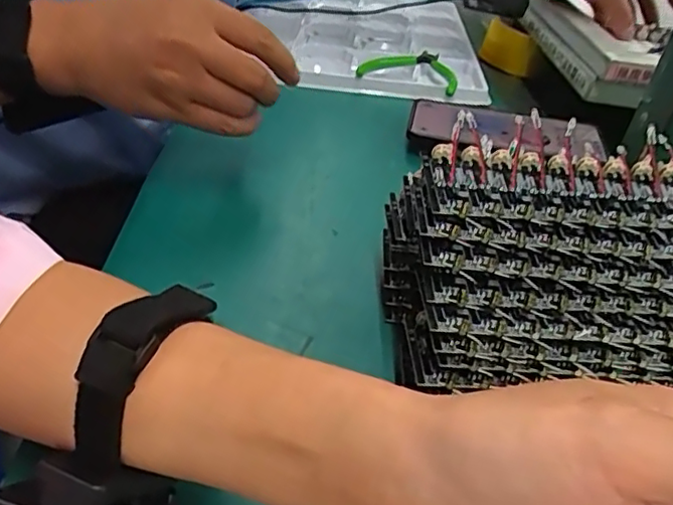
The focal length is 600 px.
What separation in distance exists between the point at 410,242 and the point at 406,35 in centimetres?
53.1

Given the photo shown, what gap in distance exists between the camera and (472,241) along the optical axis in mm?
274

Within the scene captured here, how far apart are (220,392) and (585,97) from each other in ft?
1.658

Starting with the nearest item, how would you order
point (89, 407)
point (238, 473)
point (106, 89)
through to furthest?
point (238, 473) < point (89, 407) < point (106, 89)

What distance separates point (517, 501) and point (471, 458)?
13mm

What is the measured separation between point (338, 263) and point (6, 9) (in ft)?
0.847

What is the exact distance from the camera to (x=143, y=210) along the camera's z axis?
0.457m

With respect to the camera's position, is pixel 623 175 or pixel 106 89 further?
pixel 106 89

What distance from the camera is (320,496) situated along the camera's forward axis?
0.535 feet

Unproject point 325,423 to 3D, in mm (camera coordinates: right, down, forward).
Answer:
(-3, 46, 163)

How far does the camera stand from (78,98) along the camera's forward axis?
39.1 centimetres

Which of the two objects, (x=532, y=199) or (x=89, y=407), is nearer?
(x=89, y=407)

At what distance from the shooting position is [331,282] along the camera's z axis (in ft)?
1.333

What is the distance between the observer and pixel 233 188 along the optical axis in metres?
0.443

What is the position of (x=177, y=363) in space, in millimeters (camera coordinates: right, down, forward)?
(-51, 36, 194)

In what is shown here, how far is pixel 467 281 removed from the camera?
0.272 meters

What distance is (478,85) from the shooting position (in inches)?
24.24

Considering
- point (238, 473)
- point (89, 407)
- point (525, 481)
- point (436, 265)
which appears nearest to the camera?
point (525, 481)

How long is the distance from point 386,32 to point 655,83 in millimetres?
486

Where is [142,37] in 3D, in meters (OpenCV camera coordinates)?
(-0.116, -0.128, 0.358)

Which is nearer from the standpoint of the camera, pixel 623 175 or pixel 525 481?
pixel 525 481

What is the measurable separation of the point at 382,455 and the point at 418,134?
0.392 m

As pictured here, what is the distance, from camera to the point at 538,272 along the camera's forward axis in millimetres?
276
